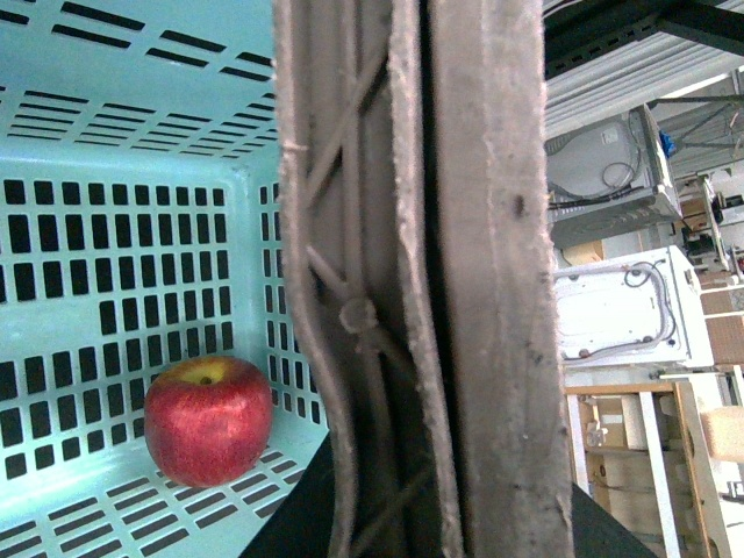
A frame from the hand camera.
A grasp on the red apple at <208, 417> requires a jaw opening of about 7.5cm.
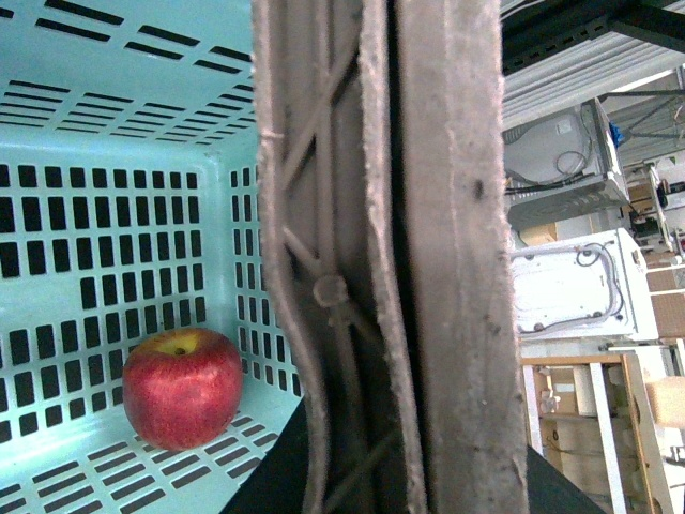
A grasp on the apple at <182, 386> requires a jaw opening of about 7.3cm.
